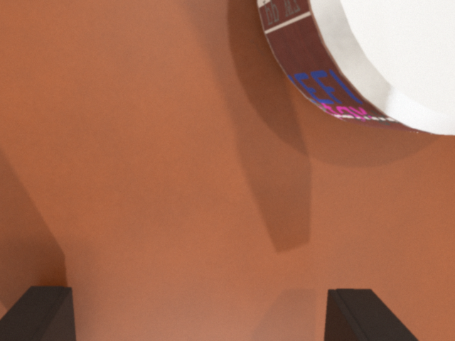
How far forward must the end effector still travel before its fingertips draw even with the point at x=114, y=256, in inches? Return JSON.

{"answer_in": 0.3}

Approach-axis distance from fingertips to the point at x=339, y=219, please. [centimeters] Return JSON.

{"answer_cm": 2.3}

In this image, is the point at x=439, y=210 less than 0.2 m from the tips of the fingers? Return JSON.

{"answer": true}

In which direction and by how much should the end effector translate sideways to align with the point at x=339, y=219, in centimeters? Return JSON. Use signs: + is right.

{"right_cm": 4.5}

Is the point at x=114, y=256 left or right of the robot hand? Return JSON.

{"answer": "left"}

